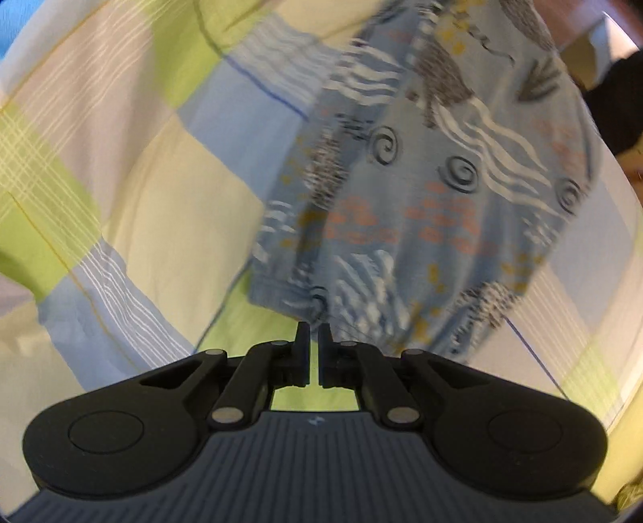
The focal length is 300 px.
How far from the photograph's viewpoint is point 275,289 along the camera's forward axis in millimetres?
236

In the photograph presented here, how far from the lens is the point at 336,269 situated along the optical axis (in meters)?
0.228

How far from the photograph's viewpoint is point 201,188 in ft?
0.798

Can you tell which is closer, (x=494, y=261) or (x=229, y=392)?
(x=229, y=392)

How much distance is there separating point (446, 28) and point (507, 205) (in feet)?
0.593

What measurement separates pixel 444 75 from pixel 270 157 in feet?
0.559

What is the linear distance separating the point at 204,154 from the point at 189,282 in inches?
4.49

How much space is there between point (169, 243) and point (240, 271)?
7.4 cm

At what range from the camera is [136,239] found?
9.86 inches

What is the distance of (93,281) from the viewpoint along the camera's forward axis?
0.250 metres

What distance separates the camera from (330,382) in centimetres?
9.7

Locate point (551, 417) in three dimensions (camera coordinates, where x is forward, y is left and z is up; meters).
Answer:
(0.046, -0.054, -0.037)

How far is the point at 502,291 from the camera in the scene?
221mm

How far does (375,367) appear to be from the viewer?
0.082m

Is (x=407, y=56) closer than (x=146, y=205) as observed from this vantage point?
Yes

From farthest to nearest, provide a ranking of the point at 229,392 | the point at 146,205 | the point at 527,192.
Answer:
the point at 146,205
the point at 527,192
the point at 229,392

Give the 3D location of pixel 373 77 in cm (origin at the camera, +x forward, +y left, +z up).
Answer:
(22.4, -4.9, 15.6)

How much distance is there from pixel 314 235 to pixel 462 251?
11.7 cm

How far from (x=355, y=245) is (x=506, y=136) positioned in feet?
0.565

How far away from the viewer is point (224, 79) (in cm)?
23.1

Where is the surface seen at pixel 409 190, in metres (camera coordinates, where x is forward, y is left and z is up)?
(0.219, -0.071, 0.051)

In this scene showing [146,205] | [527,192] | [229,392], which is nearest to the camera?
[229,392]
